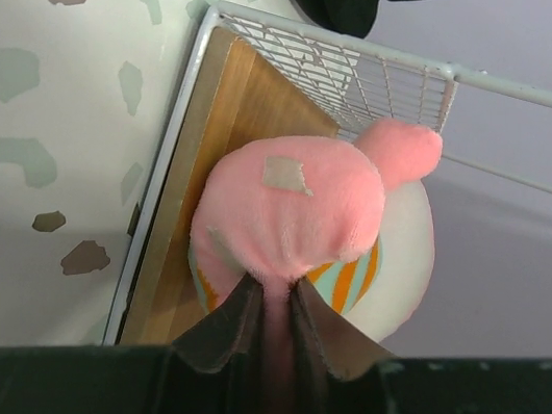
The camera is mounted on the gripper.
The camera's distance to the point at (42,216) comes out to 108 millimeters.
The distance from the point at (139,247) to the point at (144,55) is 65 millimeters.
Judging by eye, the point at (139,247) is 147 millimeters from the camera.
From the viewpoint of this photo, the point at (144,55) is 122 millimeters away.
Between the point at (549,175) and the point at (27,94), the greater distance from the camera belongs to the point at (549,175).
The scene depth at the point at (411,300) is 186 millimeters.
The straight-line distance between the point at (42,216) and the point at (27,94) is 32 millimeters.
